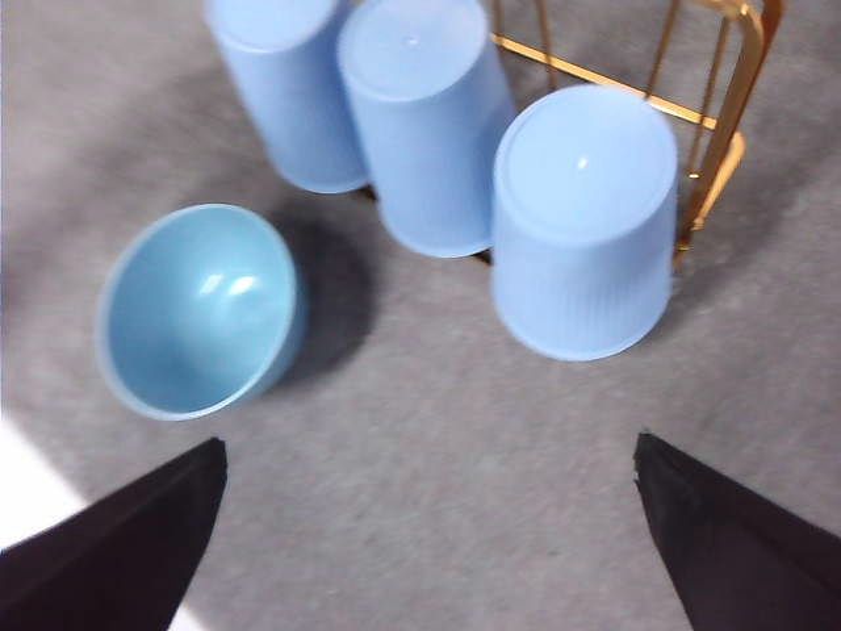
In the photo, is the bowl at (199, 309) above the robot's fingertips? Yes.
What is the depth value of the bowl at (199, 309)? The bowl at (199, 309) is at a depth of 0.370 m.
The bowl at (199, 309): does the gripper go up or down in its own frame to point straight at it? To aim directly at the bowl at (199, 309), the end effector must shift, in its own frame, down.
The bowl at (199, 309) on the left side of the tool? yes
